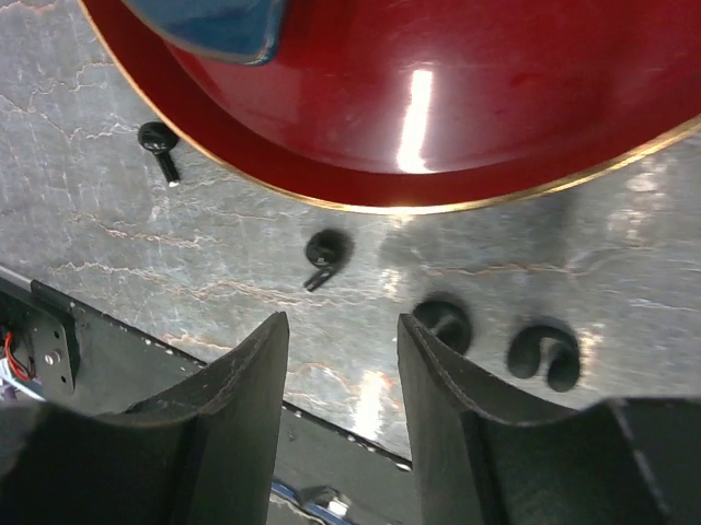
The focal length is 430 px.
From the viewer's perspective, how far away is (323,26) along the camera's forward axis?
16.0cm

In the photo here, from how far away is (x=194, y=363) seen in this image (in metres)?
0.261

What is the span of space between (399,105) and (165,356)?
21.2 centimetres

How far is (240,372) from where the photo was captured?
0.304 ft

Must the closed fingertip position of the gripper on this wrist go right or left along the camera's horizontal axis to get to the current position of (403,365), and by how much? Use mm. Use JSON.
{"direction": "right", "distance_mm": 19}

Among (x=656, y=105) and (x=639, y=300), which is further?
(x=639, y=300)

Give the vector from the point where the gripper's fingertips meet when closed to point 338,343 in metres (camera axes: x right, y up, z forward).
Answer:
(-0.003, -0.018, 0.059)

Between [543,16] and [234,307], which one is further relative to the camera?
[234,307]

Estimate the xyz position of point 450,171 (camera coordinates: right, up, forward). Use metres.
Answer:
(0.037, 0.033, 0.154)

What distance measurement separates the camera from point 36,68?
245 millimetres

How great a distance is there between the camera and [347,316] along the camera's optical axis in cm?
20.0

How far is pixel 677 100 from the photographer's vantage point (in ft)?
0.371

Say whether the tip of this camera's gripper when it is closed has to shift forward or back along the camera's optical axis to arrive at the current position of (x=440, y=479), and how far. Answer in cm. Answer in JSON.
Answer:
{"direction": "back", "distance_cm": 6.6}

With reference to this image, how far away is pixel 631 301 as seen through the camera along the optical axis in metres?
0.145

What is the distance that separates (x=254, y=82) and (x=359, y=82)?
0.161 feet

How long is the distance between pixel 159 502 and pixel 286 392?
0.603 ft

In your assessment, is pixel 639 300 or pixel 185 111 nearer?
pixel 639 300

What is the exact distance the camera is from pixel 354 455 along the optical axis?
0.730 ft

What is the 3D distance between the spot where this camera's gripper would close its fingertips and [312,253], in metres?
0.046

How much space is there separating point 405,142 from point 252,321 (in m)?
0.126

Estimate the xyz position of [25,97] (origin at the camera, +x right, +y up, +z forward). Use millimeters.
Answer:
(-197, 101, 258)

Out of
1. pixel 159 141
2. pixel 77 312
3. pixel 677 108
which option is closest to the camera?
pixel 677 108

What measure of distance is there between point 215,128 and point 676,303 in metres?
0.184

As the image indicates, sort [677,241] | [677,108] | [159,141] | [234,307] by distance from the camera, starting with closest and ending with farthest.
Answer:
[677,108] < [677,241] < [159,141] < [234,307]

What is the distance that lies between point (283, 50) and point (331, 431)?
18.4 centimetres

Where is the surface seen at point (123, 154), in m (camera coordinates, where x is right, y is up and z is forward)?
(-0.124, 0.060, 0.235)

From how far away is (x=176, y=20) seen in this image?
151 millimetres
